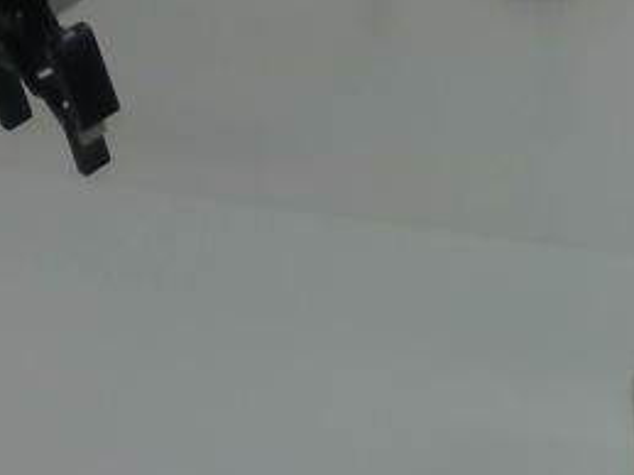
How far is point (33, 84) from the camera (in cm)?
87.9
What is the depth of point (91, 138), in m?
0.902
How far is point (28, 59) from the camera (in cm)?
88.0
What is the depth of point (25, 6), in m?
0.852
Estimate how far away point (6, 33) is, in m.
0.877
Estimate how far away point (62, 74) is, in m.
0.852
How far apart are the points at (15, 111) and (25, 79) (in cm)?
9.2
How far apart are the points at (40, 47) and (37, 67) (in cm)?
2.2
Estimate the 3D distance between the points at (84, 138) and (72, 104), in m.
0.036
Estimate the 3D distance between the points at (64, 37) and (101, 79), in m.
0.035
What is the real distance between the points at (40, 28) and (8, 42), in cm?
2.6
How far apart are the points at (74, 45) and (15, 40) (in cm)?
4.8
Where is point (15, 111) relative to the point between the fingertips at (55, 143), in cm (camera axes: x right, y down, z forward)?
-2.9, -2.3, 1.9
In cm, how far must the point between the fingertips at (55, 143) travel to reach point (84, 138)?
6.1
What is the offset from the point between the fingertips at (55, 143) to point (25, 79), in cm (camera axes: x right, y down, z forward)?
-0.4, -3.1, -6.9
